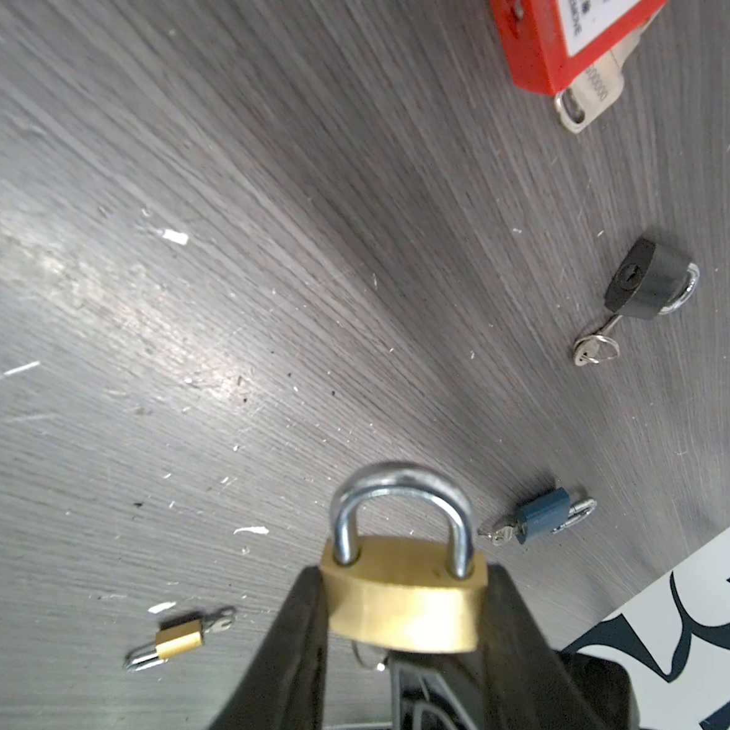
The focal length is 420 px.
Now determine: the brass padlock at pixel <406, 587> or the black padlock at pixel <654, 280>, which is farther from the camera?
The black padlock lies farther out.
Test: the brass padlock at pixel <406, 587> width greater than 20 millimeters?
yes
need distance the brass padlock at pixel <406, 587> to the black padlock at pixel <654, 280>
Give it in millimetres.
They're about 167 millimeters apart.
